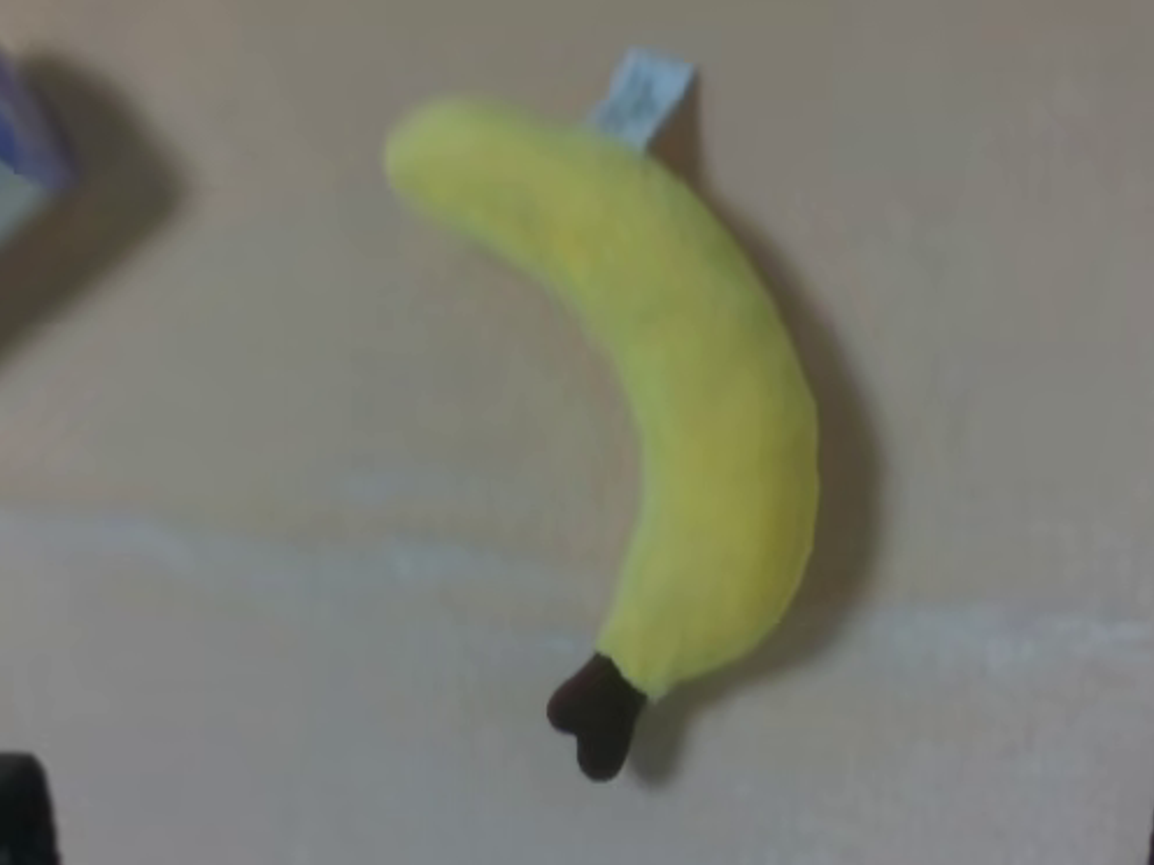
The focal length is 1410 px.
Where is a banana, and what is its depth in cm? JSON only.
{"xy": [664, 403], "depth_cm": 34.4}
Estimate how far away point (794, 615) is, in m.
0.38
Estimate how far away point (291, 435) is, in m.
0.40
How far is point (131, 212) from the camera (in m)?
0.40
